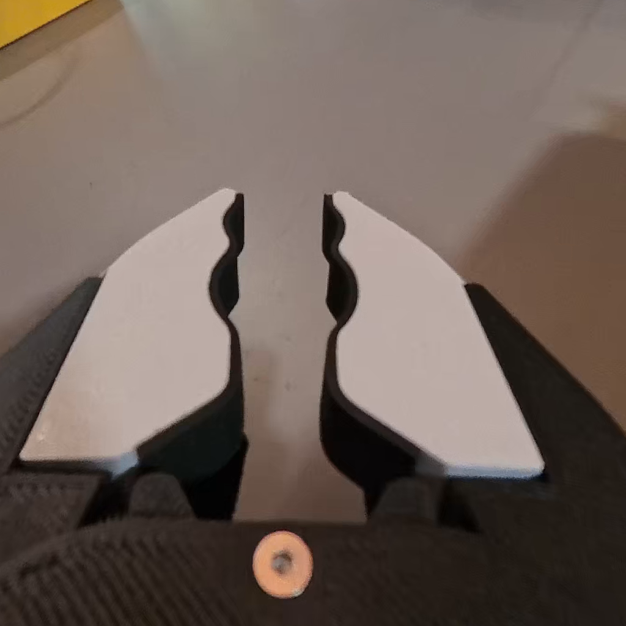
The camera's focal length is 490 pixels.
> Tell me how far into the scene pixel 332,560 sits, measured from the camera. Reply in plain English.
Pixel 332,560 has a depth from the camera of 57 millimetres.
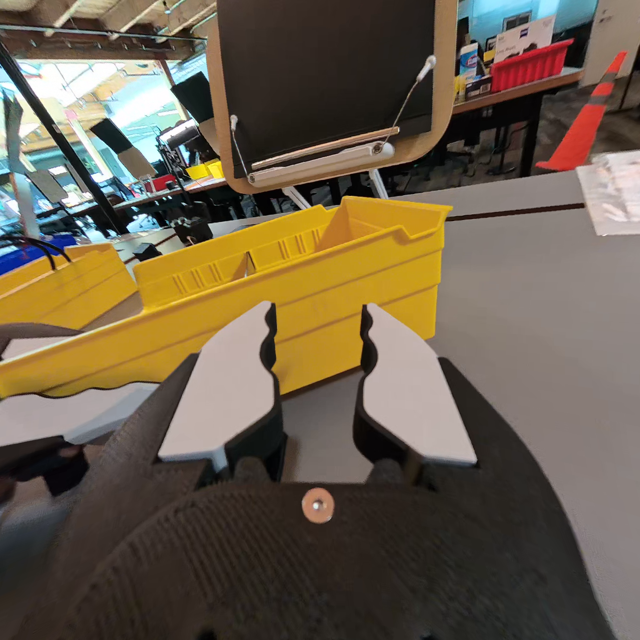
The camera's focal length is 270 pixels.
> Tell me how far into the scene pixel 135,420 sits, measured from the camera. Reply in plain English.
Pixel 135,420 has a depth from the camera of 69 millimetres.
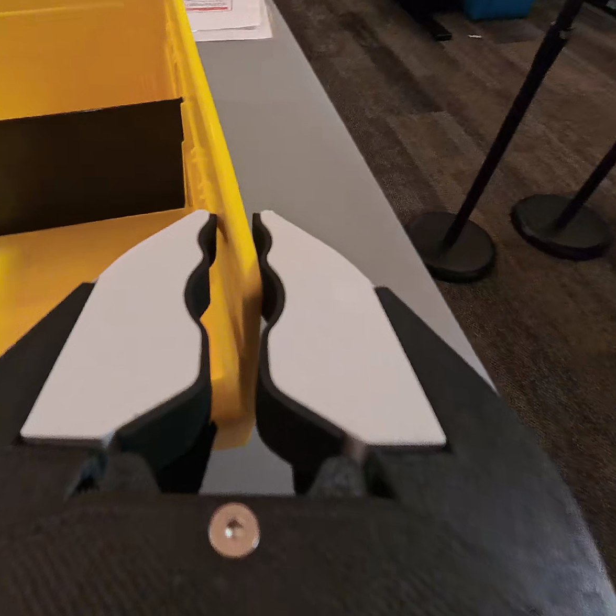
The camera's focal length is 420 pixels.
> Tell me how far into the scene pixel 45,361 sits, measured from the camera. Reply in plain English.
Pixel 45,361 has a depth from the camera of 72 millimetres.
